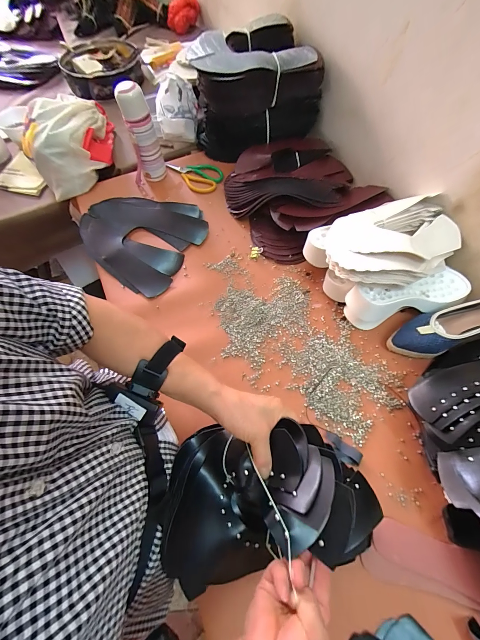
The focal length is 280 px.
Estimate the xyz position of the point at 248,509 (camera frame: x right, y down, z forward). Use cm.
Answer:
(1.2, 27.4, 41.0)

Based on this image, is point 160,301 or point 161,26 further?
point 161,26

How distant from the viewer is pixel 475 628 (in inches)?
14.43

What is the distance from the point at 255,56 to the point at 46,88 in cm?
93.9

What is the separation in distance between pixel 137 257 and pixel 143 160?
27.6 centimetres

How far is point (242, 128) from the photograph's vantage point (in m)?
0.71

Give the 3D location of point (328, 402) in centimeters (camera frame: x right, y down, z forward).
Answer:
(15.9, 14.9, 50.9)

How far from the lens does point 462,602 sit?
0.39 m

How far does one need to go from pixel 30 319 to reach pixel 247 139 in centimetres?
70.6

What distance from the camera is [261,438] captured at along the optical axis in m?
0.32

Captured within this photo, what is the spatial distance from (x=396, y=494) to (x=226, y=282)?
488 millimetres

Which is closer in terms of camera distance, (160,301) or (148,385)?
(148,385)

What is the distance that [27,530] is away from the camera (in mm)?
193

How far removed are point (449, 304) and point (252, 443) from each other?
46.5 centimetres

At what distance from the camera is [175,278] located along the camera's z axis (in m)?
0.63

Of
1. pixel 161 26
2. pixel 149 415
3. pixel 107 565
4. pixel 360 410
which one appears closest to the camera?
pixel 107 565

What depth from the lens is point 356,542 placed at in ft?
1.24

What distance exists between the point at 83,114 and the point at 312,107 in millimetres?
579

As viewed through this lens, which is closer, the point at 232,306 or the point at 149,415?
the point at 149,415

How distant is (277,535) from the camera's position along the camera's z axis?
294 millimetres

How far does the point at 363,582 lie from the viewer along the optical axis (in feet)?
1.31

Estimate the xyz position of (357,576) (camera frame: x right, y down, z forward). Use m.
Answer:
(0.167, 0.364, 0.401)

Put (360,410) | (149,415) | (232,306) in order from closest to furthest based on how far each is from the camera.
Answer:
(149,415) → (360,410) → (232,306)
